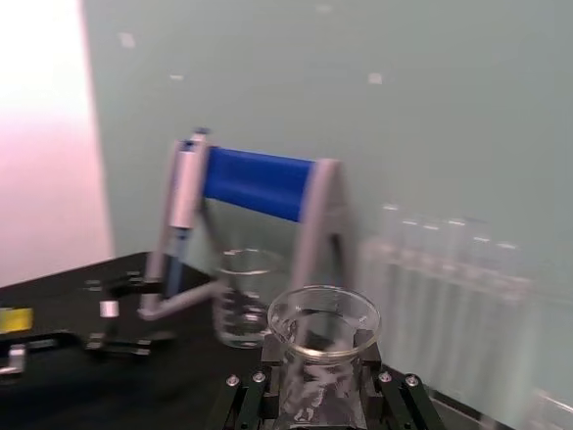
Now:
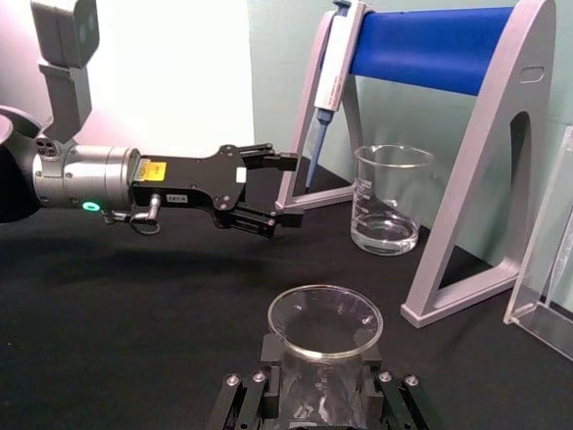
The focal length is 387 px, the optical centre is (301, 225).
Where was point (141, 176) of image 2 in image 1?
[1, 326]
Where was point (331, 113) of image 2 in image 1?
[188, 230]
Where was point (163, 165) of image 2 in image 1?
[24, 312]
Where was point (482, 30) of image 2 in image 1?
[295, 175]
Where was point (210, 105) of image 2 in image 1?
[57, 209]
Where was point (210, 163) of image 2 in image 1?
[73, 300]
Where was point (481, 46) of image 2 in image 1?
[296, 186]
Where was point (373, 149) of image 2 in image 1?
[232, 253]
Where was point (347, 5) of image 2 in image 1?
[191, 143]
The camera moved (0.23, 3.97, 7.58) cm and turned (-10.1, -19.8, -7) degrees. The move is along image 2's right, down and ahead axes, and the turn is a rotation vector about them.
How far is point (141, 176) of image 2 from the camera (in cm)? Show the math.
Match in image 1: (1, 326)
Lens distortion: small
With the camera's turn undone = (1, 326) rotated by (10.1, 19.8, 7) degrees = (175, 222)
Shift in y = 222 − 176 = 46 px
Pixels from centre = 222 − 225 = -3 px
Depth = (focal length × move down − pixels from centre × move ahead) ÷ shift = (387 × 3.97 − (-3) × 7.58) ÷ 46 = (1536.39 − (-22.74)) ÷ 46 = 1559.13 ÷ 46 = 33.9 cm
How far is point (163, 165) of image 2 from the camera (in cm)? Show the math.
Match in image 1: (24, 312)
Lens distortion: small
With the camera's turn undone = (24, 312) rotated by (10.1, 19.8, 7) degrees = (191, 213)
Shift in y = 213 − 165 = 48 px
Pixels from centre = 213 − 225 = -12 px
Depth = (focal length × move down − pixels from centre × move ahead) ÷ shift = (387 × 3.97 − (-12) × 7.58) ÷ 48 = (1536.39 − (-90.96)) ÷ 48 = 1627.35 ÷ 48 = 33.9 cm
